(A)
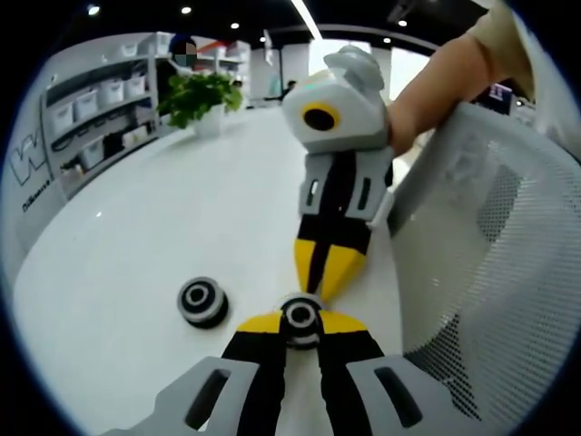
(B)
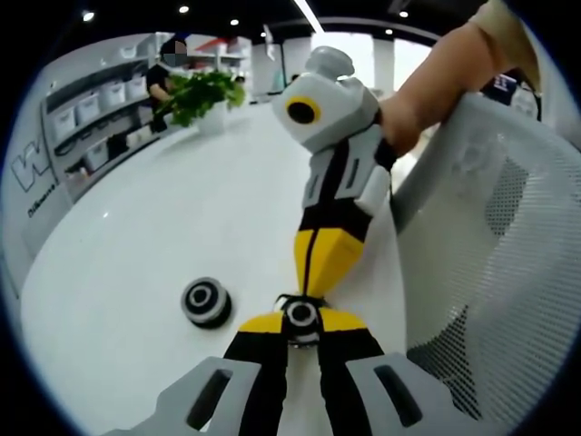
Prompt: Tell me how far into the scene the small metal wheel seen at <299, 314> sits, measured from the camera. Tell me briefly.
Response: 121 mm.

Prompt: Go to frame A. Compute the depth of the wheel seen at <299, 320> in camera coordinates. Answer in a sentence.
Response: I'd say 125 mm.

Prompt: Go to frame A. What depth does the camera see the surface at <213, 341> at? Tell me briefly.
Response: Around 119 mm.

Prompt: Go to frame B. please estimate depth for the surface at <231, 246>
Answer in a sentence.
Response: I'd estimate 200 mm.

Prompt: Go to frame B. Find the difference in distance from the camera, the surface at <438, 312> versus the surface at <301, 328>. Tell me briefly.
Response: Roughly 25 mm farther from the camera.

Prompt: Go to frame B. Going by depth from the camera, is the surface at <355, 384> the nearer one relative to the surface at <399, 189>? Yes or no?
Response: Yes.

